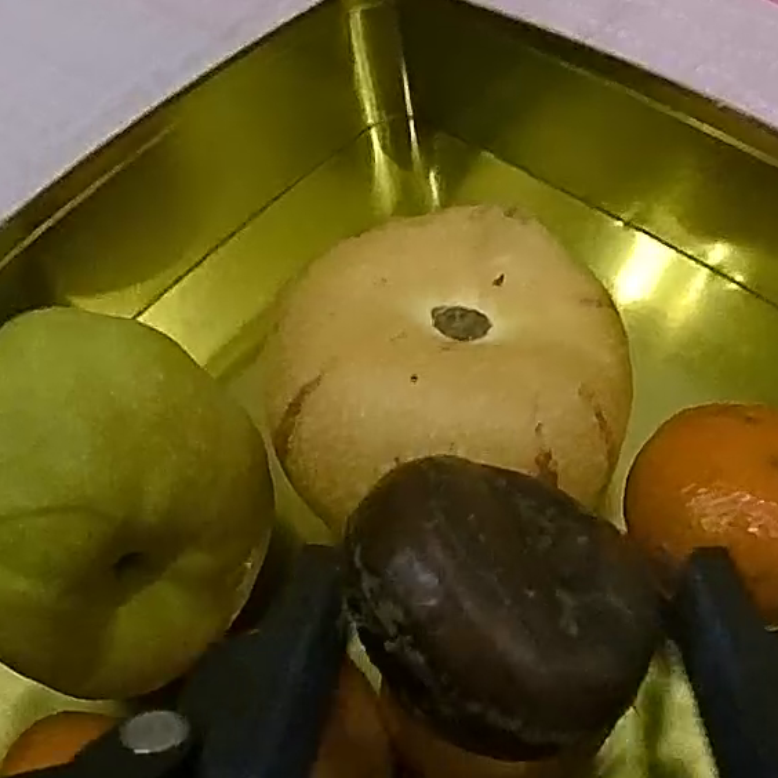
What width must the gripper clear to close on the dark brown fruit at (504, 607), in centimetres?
3.9 cm
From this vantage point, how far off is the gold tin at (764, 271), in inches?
7.2 in
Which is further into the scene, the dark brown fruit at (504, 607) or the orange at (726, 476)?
the orange
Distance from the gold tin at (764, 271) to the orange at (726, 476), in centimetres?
6.8 cm
